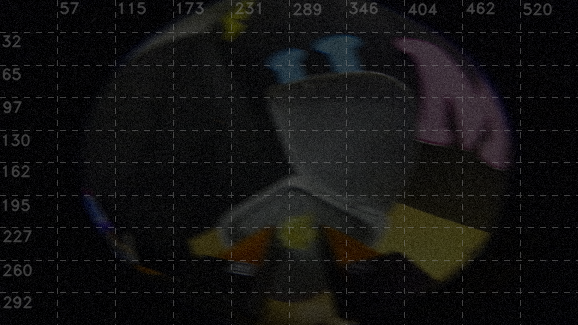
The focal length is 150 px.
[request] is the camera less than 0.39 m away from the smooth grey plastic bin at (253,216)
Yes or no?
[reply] Yes
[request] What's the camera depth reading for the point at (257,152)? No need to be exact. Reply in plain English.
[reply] From the lens, the point at (257,152) is about 0.64 m away.
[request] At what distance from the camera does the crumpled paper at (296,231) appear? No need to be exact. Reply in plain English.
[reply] From the viewpoint of this photo, the crumpled paper at (296,231) is 0.13 m away.
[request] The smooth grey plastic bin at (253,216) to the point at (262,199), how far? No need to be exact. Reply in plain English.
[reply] The Euclidean distance from the smooth grey plastic bin at (253,216) to the point at (262,199) measures 0.05 m.
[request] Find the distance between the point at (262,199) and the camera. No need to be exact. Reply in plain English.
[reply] Judging by eye, the point at (262,199) is 0.27 m from the camera.
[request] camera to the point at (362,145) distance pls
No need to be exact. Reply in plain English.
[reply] The camera is separated from the point at (362,145) by 0.14 m.
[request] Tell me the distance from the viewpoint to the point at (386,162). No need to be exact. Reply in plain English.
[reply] The range from the camera to the point at (386,162) is 0.13 m.
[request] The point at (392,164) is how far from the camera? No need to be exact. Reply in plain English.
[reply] Looking through the camera, the point at (392,164) is about 0.12 m away.
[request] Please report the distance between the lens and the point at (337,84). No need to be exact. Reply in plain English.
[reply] Relative to the camera, the point at (337,84) sits at a depth of 0.11 m.
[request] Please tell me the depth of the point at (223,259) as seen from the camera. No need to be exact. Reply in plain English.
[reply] The depth of the point at (223,259) is 0.06 m.
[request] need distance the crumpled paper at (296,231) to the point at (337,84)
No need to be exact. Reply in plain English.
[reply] Measured point to point, the crumpled paper at (296,231) and the point at (337,84) are 0.16 m apart.
